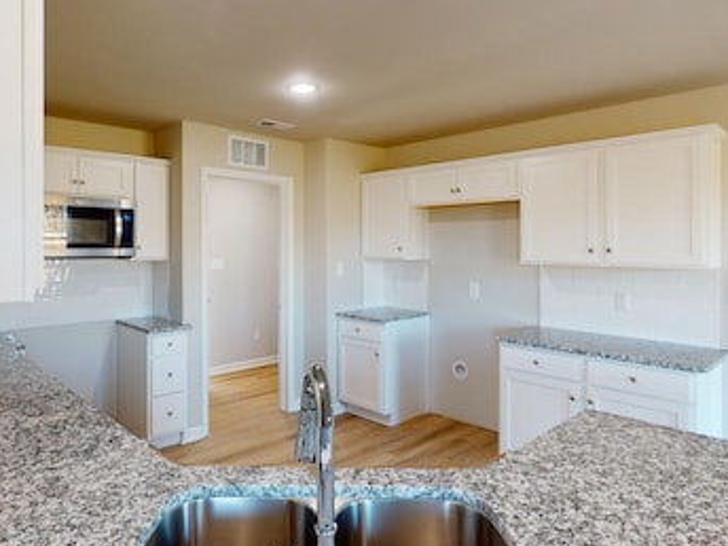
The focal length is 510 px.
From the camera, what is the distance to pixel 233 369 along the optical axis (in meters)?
5.79

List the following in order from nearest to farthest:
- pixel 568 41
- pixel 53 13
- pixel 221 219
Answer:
pixel 53 13 → pixel 568 41 → pixel 221 219

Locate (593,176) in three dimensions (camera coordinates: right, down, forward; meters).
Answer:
(1.41, -0.61, 3.30)

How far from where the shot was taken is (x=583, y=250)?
338 cm

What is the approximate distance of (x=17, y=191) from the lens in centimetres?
92

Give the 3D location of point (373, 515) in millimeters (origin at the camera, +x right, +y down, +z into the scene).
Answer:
(13, 550, 1206)

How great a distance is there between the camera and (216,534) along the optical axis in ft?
3.80

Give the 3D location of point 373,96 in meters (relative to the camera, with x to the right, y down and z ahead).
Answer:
(0.04, -1.10, 3.12)

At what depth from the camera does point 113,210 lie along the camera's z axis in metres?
3.39

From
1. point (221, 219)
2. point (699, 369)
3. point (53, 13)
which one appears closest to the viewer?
point (53, 13)

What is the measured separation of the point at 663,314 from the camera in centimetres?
337

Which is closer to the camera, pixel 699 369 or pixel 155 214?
pixel 699 369

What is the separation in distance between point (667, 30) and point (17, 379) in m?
3.15

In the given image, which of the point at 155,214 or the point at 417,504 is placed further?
the point at 155,214

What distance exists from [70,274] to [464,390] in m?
3.22

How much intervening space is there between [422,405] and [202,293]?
2.13 m

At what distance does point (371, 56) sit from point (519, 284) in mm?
2235

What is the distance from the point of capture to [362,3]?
6.22ft

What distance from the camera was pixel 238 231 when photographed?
5.79 metres

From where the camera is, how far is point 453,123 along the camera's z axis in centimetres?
395

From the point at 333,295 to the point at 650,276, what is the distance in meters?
2.33

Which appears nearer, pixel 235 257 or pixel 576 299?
pixel 576 299

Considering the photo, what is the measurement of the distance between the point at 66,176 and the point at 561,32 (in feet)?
9.99
